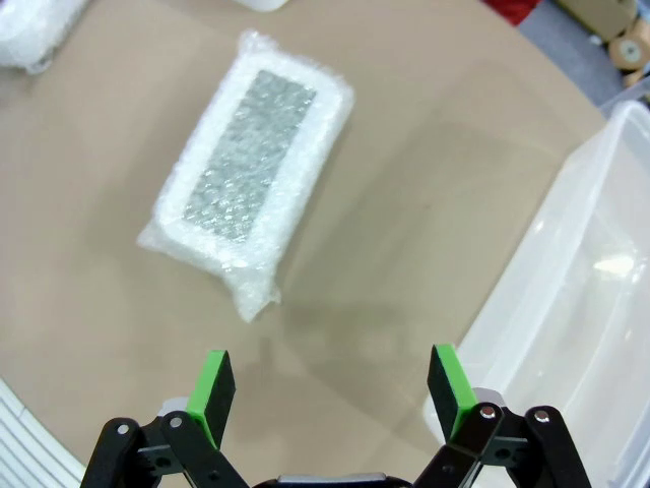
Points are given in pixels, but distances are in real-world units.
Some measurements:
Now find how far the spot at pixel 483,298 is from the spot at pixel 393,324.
About 7.9 centimeters
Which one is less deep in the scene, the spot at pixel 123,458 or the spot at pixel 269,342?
The spot at pixel 123,458
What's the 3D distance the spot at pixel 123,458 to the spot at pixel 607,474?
About 33.8 centimeters
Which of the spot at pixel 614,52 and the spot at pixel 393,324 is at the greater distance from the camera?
The spot at pixel 614,52
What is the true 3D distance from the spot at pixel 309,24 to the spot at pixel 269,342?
About 26.8 centimeters
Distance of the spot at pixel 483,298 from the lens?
About 27.5 centimeters
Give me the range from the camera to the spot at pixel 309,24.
About 28.7 centimeters
